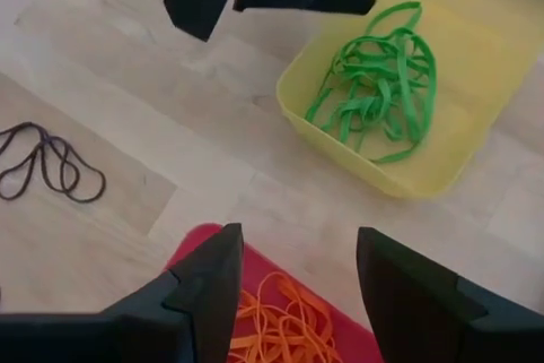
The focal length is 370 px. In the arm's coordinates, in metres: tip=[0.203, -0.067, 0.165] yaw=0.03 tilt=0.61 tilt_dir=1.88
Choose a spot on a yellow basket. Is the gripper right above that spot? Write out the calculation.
Yellow basket: at (496, 10)
Spot straight below the gripper: (324, 250)
Gap right in the picture ≈ 0.143 m
Gap up in the picture ≈ 0.190 m
Picture right, in the arm's axes = (cos(yaw), sin(yaw)) = (cos(0.03), sin(0.03)) = (1.000, 0.030)
Picture up, in the arm's axes = (-sin(yaw), cos(yaw)) = (-0.030, 1.000)
Move = gap right * picture right + gap up * picture up = 0.143 * (1.000, 0.030) + 0.190 * (-0.030, 1.000) = (0.137, 0.194) m
Goal = tip + move = (0.203, -0.067) + (0.137, 0.194) = (0.340, 0.127) m
Distance to move = sqrt(0.137^2 + 0.194^2) = 0.237 m
Lined up (within 0.02 m)? 0.237 >= 0.02, so no
